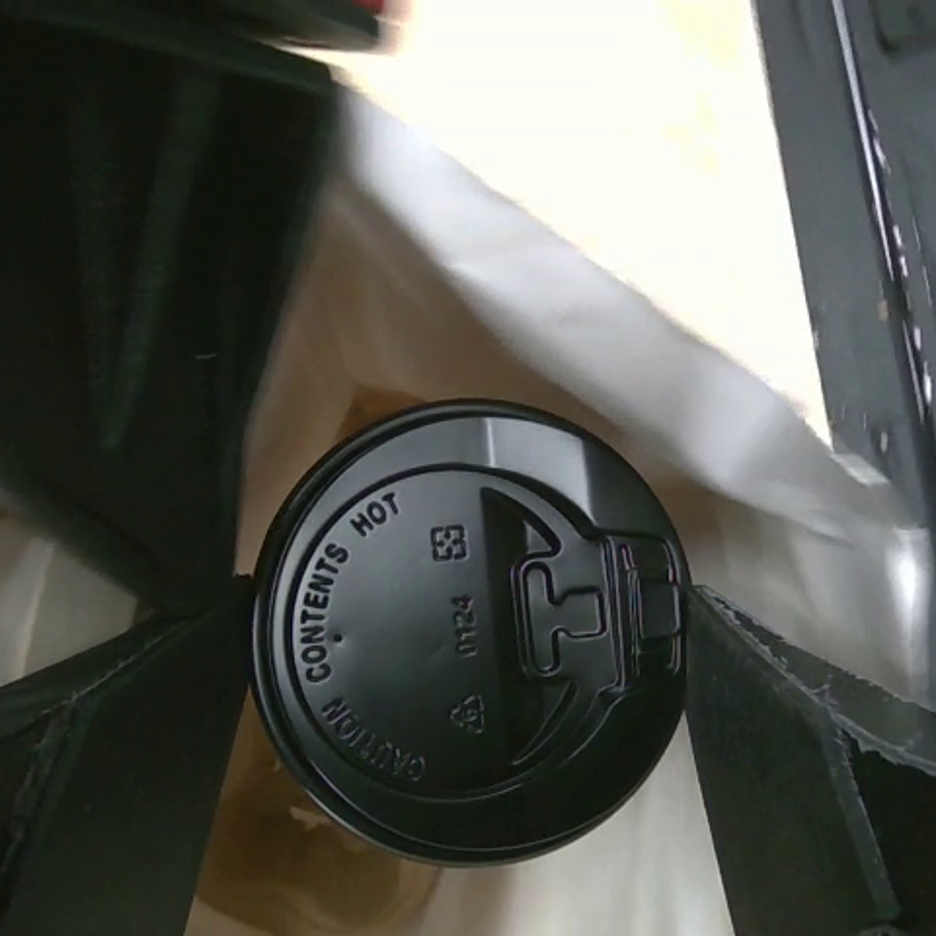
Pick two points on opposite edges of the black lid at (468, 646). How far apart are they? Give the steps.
True span ~ 8.4 cm
Endpoints: (461, 865), (477, 401)
Span in pixels = sqrt((477 - 461)**2 + (865 - 401)**2) = 464 px
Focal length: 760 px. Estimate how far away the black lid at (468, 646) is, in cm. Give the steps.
Distance = focal length * true span / span in pixels = 760 * 8.4 / 464 = 13.8 cm
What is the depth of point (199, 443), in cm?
10.7
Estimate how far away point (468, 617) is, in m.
0.140
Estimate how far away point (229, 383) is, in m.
0.109
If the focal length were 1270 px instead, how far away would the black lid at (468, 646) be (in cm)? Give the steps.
Distance = focal length * true span / span in pixels = 1270 * 8.4 / 464 = 23.0 cm
